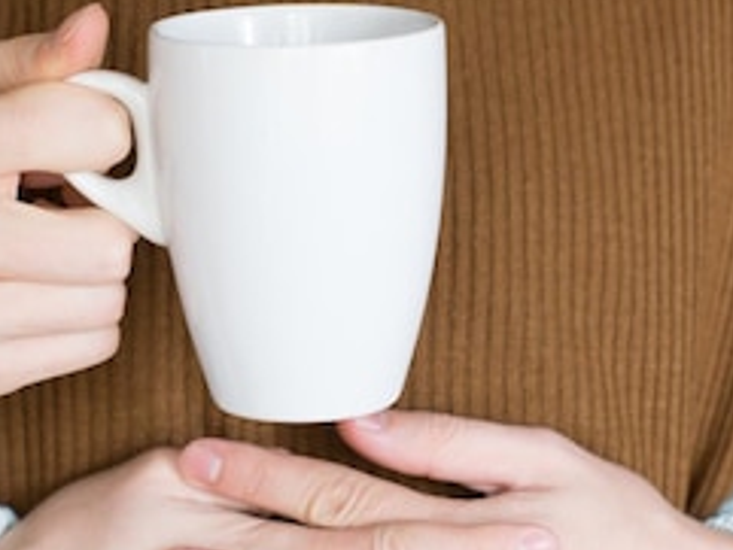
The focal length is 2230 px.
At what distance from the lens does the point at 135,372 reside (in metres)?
0.84

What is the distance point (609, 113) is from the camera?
2.86ft

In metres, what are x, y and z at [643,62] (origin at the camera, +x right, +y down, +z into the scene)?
(0.11, -0.08, 0.88)

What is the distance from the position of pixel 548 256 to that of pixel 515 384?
0.05 meters

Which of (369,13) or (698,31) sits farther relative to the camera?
(698,31)

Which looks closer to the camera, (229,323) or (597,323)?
(229,323)

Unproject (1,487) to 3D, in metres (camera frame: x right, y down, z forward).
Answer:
(-0.14, 0.08, 0.85)

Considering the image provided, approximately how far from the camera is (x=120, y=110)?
684mm

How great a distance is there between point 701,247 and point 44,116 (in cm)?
31

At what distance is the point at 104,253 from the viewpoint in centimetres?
70

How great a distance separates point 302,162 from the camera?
0.66 m

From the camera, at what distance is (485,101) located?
0.86m

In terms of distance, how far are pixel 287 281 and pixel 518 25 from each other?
0.23 metres

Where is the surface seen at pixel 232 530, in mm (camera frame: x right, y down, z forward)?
(-48, 92, 801)

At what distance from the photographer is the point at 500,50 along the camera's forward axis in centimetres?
87

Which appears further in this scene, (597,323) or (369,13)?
(597,323)

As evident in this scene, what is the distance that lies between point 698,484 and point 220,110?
35 cm

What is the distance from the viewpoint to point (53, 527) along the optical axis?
2.65ft

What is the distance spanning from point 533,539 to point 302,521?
83mm

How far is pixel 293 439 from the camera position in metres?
0.85

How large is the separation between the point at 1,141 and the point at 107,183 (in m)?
0.04
